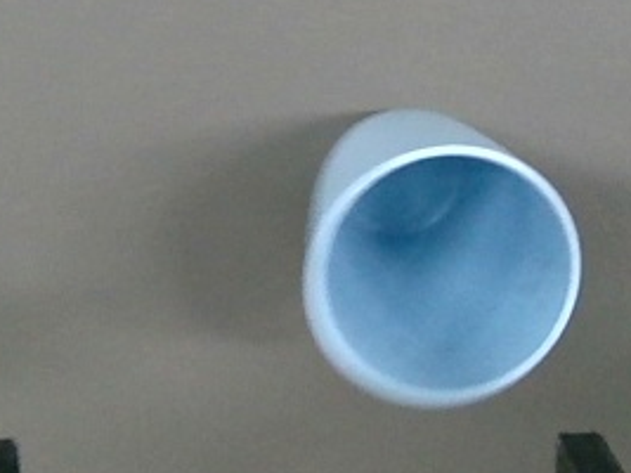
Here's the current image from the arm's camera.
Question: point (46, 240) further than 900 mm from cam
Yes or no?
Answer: No

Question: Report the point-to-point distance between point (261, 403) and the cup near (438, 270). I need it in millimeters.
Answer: 99

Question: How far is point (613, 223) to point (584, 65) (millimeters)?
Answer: 66

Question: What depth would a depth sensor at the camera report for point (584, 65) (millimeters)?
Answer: 344

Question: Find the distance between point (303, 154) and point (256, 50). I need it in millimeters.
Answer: 44

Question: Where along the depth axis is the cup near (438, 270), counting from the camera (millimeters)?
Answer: 338

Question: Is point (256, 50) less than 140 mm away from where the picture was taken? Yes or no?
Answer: No

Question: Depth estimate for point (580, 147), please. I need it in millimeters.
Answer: 355

